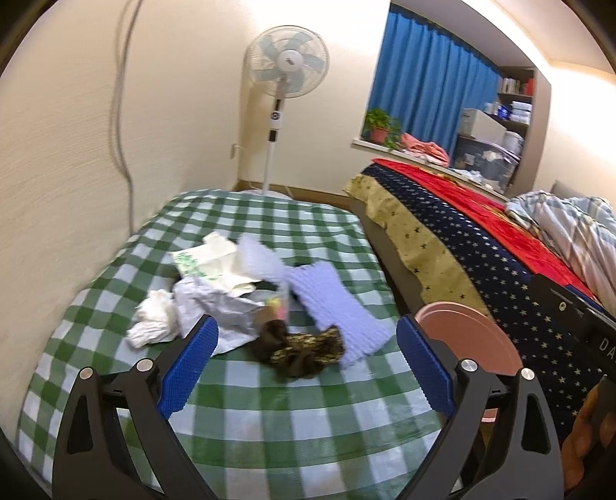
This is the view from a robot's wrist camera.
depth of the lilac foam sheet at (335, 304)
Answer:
Depth: 289 millimetres.
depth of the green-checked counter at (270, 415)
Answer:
Depth: 171 millimetres.
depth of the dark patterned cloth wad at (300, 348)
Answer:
Depth: 218 millimetres.
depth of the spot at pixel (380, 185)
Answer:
Depth: 954 millimetres.
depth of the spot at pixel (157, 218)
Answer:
Depth: 399 millimetres.
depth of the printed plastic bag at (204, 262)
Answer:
Depth: 272 millimetres.
